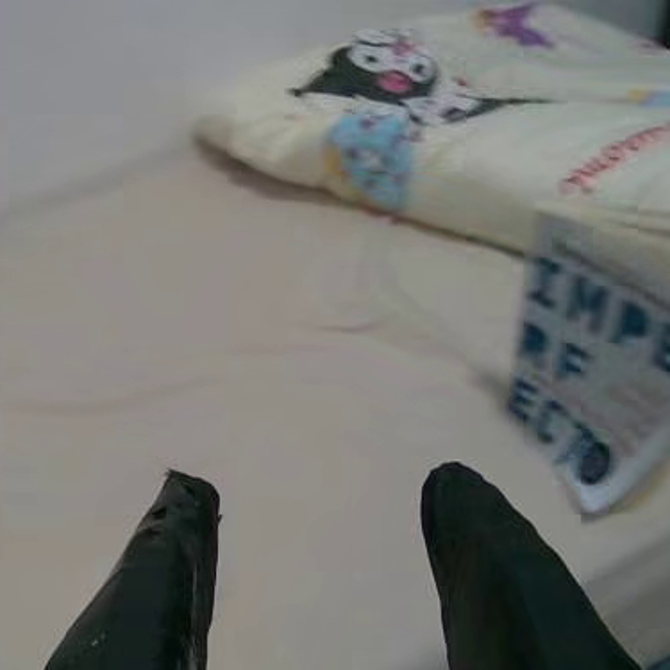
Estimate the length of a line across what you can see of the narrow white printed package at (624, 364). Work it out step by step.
Real span ≈ 21.4 cm
Opposite edges: (591, 514), (658, 218)
Span in pixels = √((658 − 591)² + (514 − 218)²) = 303 px
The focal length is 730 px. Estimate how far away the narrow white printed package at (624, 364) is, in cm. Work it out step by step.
Depth = focal length × real span / span in pixels = 730 × 21.4 / 303 = 51.6 cm
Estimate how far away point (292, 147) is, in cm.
91.0
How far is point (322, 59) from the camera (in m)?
1.040
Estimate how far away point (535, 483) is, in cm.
57.7
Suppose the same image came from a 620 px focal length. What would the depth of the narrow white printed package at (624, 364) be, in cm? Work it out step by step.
Depth = focal length × real span / span in pixels = 620 × 21.4 / 303 = 43.8 cm
